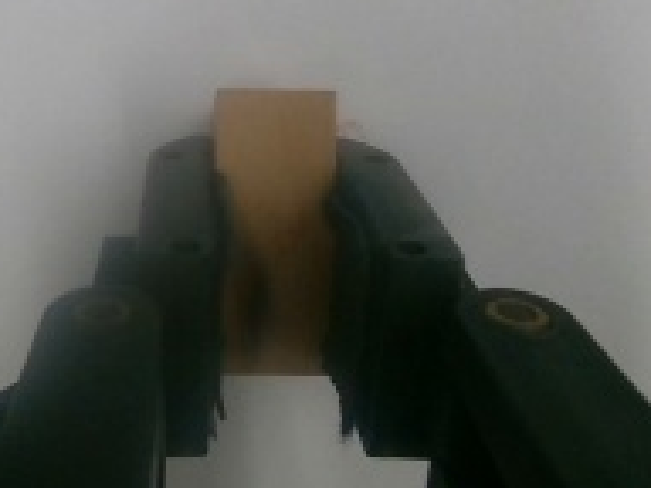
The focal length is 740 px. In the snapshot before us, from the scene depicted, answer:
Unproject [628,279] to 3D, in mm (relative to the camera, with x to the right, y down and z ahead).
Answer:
(48, 5, 129)

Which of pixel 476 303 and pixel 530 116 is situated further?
pixel 530 116

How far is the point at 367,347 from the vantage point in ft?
0.262

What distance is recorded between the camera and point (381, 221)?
81 millimetres

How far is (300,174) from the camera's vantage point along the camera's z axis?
0.298 feet

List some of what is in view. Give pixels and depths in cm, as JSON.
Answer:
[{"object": "small tan wooden block", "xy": [269, 154], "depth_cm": 9.0}, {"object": "white rectangular paper sheet", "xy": [439, 59], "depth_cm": 11.9}]

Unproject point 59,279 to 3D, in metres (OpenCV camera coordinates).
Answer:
(-0.040, 0.006, 0.108)

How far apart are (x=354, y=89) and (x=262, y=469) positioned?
2.39 inches

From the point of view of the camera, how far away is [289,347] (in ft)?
0.305

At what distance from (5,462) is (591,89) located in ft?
0.348

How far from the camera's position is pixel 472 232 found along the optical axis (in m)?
0.122

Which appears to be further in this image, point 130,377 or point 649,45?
point 649,45

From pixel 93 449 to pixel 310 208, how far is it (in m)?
0.044

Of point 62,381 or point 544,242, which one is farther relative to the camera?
point 544,242

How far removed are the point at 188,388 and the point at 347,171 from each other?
0.033 meters

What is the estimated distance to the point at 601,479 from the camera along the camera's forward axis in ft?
0.189

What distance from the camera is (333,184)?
92 mm

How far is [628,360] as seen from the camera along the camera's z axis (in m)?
0.130
